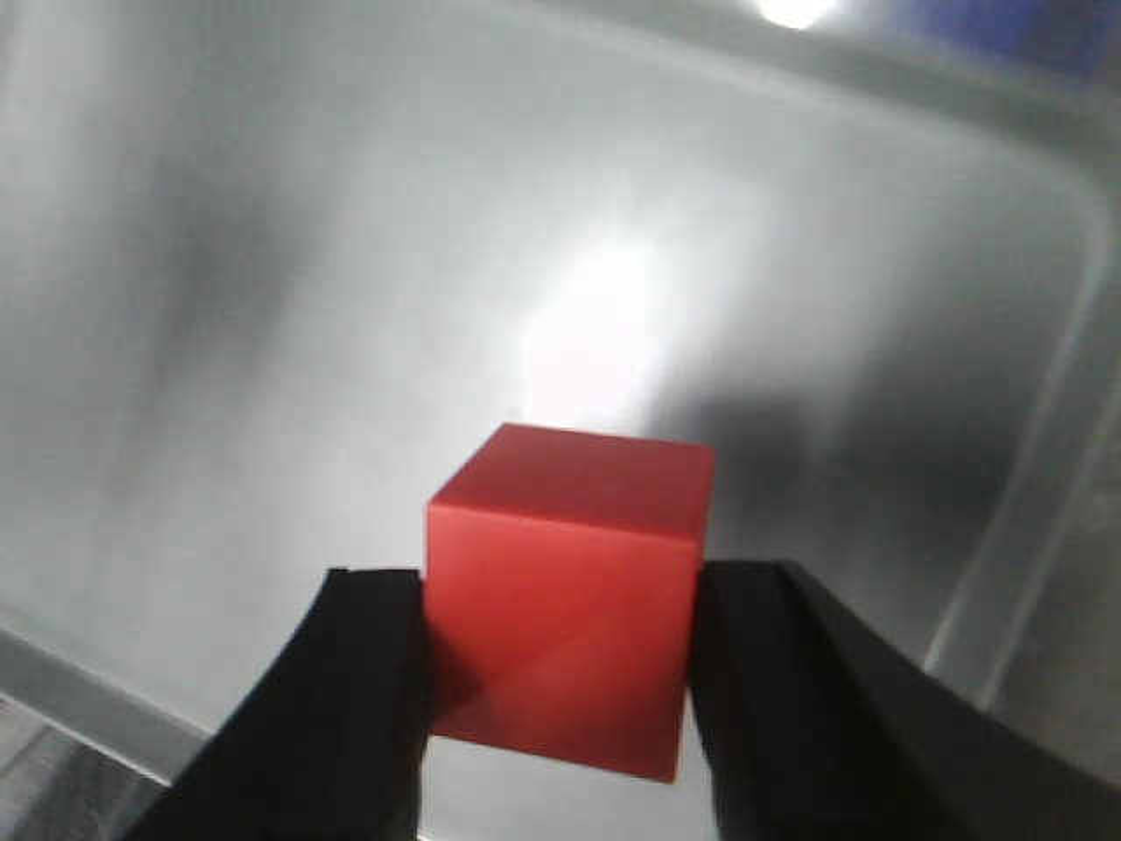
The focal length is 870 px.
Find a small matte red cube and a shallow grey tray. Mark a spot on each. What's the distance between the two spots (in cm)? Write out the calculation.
Small matte red cube: at (566, 535), depth ≈ 10.5 cm
Shallow grey tray: at (321, 240), depth ≈ 23.8 cm
Offset in the image plane ≈ 8.8 cm
Depth offset = 23.8 - 10.5 = 13.3 cm
Distance = sqrt(offset in the image plane^2 + depth offset^2) = sqrt(8.8^2 + 13.3^2) = 15.9 cm
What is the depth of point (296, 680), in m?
0.091
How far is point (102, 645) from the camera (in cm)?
26.9
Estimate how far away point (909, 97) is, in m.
0.189
